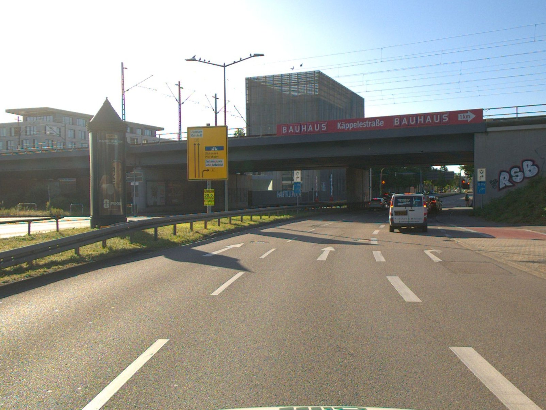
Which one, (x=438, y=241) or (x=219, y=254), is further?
(x=438, y=241)

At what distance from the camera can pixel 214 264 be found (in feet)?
45.8

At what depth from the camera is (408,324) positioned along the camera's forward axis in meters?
7.28

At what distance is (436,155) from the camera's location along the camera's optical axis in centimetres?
4707

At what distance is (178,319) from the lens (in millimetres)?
7411

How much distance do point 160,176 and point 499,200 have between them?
37.8m

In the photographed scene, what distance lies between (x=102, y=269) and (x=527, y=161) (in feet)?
117

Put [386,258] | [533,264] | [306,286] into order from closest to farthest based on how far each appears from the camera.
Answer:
[306,286]
[533,264]
[386,258]

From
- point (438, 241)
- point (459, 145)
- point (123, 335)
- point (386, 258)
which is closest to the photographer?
point (123, 335)

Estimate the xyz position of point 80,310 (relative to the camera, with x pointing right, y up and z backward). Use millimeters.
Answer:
(-2755, -1430, -8001)

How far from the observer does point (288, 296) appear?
937 centimetres

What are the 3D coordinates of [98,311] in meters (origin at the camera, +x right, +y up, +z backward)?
(-2.45, -1.42, -7.88)

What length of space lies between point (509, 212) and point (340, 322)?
1217 inches

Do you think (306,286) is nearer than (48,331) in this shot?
No

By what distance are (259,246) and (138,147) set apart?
43502 millimetres

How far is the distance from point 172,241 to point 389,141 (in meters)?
30.9

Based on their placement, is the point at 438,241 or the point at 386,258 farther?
the point at 438,241

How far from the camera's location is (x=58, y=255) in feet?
40.2

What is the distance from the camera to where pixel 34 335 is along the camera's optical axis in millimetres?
6598

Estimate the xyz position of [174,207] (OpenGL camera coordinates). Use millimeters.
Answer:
(-11709, -339, -66321)

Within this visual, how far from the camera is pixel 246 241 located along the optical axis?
22028 millimetres

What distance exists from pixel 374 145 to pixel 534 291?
38289 mm

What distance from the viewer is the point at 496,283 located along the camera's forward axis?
11.0 m
